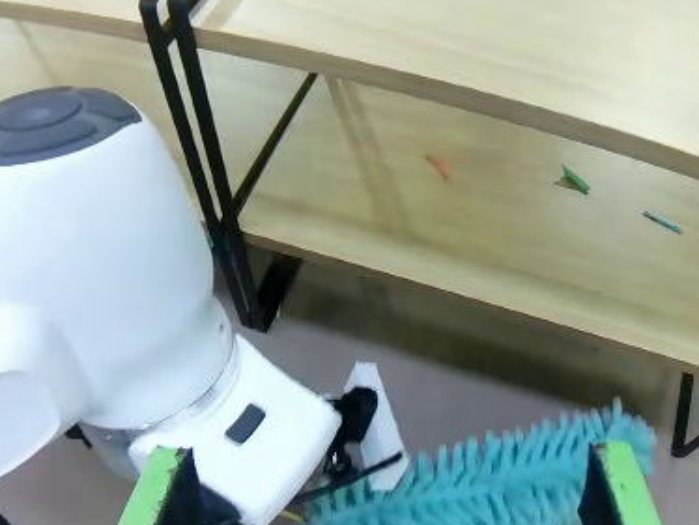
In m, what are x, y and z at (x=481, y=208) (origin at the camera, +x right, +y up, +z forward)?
(0.096, 0.040, 0.483)

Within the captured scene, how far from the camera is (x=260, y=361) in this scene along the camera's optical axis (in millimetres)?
310

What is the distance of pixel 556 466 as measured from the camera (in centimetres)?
50.3

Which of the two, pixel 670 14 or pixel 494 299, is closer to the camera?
pixel 670 14

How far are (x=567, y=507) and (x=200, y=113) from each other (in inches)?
15.81

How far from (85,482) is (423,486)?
0.967 feet

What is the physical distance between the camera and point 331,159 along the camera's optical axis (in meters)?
0.513

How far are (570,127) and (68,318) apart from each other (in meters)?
0.226

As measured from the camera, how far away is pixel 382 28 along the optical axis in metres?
0.318

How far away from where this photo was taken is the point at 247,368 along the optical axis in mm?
305

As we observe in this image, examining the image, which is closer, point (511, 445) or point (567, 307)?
point (567, 307)

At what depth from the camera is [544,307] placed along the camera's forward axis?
439 millimetres

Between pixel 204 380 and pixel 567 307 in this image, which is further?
pixel 567 307

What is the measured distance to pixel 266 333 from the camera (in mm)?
613

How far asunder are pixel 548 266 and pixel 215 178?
23.3 cm

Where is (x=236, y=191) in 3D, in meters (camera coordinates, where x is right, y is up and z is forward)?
(-0.085, 0.053, 0.497)

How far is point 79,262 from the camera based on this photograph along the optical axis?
0.710ft
